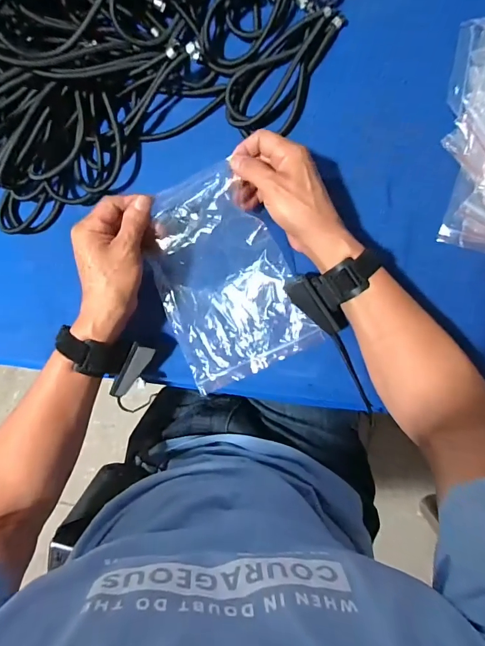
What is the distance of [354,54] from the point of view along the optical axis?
451mm

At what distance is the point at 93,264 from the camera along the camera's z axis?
36.8 cm

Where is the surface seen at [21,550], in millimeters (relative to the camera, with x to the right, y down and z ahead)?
(-209, 214, 367)

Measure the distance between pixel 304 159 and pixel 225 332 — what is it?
204 millimetres

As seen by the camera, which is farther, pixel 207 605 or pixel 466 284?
pixel 466 284

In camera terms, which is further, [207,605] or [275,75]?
[275,75]

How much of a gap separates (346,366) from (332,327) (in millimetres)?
53

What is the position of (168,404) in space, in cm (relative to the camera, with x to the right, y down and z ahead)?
(-11.3, 12.3, 58.3)

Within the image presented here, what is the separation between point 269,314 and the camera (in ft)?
1.42

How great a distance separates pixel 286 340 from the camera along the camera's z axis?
1.417ft

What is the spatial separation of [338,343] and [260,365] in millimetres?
92

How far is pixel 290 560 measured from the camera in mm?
293

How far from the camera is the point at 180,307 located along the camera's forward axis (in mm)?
444

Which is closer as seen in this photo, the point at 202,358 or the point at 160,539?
the point at 160,539

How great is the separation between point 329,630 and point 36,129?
565 millimetres

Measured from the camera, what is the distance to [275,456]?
1.579 ft

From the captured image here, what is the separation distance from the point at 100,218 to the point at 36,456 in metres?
0.23

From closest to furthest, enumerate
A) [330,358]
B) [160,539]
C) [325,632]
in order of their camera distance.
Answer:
1. [325,632]
2. [160,539]
3. [330,358]

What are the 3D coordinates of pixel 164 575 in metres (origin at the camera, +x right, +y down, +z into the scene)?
(-0.055, 0.179, 0.277)

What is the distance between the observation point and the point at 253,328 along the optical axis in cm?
43.9

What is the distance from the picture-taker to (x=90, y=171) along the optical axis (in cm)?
48.0

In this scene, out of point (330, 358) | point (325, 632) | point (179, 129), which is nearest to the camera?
point (325, 632)

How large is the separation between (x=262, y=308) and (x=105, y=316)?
168mm
